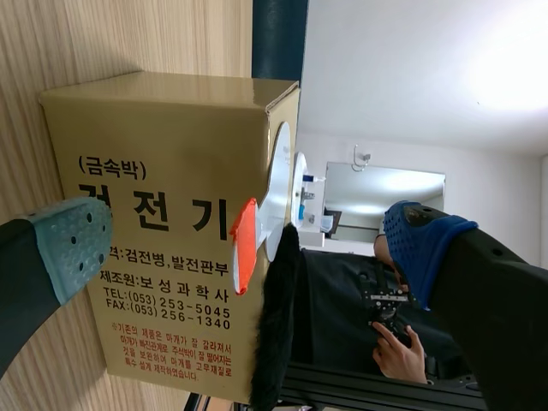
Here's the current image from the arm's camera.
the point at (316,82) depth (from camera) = 2.001 m
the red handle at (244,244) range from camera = 0.102 m
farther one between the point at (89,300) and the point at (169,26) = The point at (169,26)
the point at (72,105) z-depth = 0.143 m
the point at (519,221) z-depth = 2.400 m
